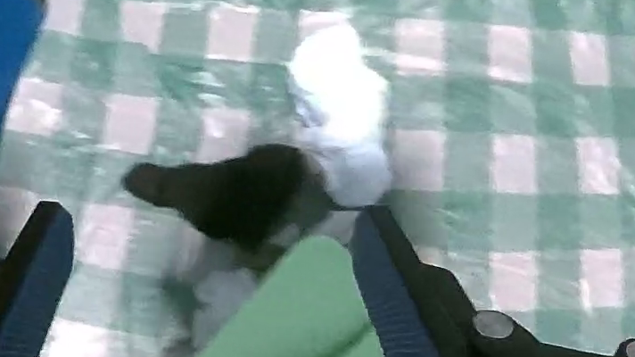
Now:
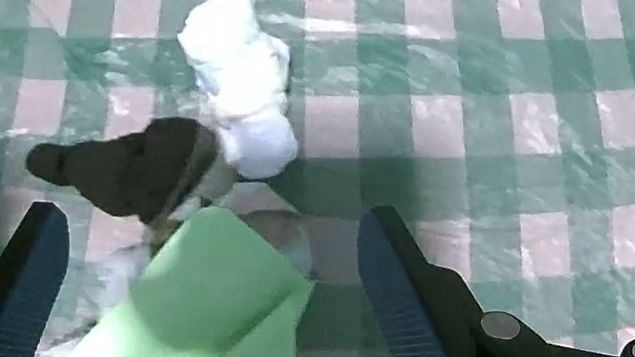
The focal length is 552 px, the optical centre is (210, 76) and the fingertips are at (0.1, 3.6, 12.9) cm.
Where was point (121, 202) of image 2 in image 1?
[220, 225]
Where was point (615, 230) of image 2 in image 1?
out of view
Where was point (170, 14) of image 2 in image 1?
[267, 39]
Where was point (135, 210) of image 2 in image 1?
[233, 233]
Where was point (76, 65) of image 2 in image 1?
[169, 83]
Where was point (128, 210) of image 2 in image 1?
[226, 233]
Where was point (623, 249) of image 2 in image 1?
out of view
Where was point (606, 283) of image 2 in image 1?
out of view
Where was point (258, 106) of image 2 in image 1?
[359, 139]
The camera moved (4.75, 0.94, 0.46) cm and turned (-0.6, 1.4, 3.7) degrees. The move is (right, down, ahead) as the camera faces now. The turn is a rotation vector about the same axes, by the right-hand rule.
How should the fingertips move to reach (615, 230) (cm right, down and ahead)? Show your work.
Same point in image 1: out of view, so can't triangulate
Estimated depth: about 23.5 cm
Right of the camera: about 22.4 cm
Down from the camera: about 8.5 cm
From the fingertips = (right, down, depth) - fingertips = (22.4, 8.5, 23.5) - (0.1, 3.6, 12.9) = (22.3, 4.9, 10.6) cm
Between the fingers? no
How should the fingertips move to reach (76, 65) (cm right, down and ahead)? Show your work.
Same point in image 1: (169, 83)
Lens distortion: small
With the camera's turn undone = (169, 83) rotated by (0.6, -1.4, -3.7) degrees = (156, 80)
Shift in x = 156 - 76 = 80 px
Pixels from centre = 156 - 210 = -54 px
Depth = (focal length * move right - pixels from centre * move ahead) / shift = (552 * 4.75 - (-54) * 0.46) / 80 = (2622 - (-24.84)) / 80 = 2646.84 / 80 = 33.1 cm
Right of the camera: about -8.2 cm
Down from the camera: about -0.7 cm
From the fingertips = (right, down, depth) - fingertips = (-8.2, -0.7, 33.1) - (0.1, 3.6, 12.9) = (-8.3, -4.3, 20.2) cm
Between the fingers? no
